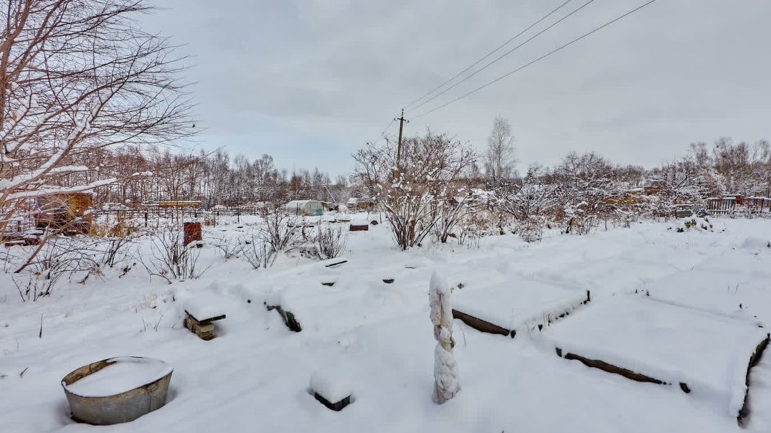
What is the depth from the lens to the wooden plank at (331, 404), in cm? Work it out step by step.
Opposite edges: (309, 392), (352, 397)
Physical size across the line of sight ≈ 27.2 cm
Size in pixels = √((352 - 309)² + (397 - 392)²) = 43 px
Focal length ≈ 330 px
Distance = focal length × physical size / size in pixels = 330 × 27.2 / 43 = 208.7 cm
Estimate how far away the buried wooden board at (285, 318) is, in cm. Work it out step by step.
Opposite edges: (269, 305), (299, 332)
Physical size across the line of sight ≈ 39.6 cm
Size in pixels = √((299 - 269)² + (332 - 305)²) = 40 px
Distance = focal length × physical size / size in pixels = 330 × 39.6 / 40 = 326.7 cm
